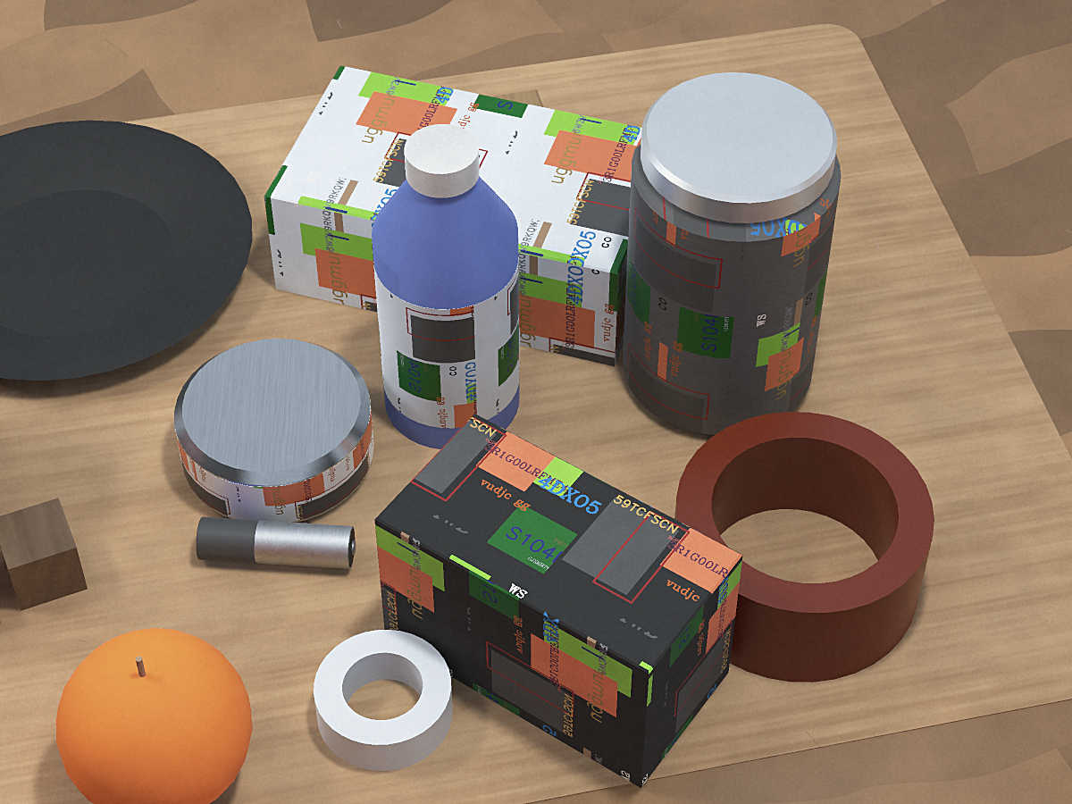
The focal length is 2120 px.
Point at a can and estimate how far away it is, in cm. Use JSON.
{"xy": [274, 431], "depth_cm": 90.8}
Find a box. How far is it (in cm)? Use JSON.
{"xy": [559, 596], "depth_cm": 79.4}
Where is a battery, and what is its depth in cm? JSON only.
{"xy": [275, 542], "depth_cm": 89.1}
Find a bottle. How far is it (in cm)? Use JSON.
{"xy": [447, 292], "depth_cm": 87.2}
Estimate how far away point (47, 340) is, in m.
0.982
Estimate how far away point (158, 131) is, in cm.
106.4
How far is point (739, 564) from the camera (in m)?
0.809
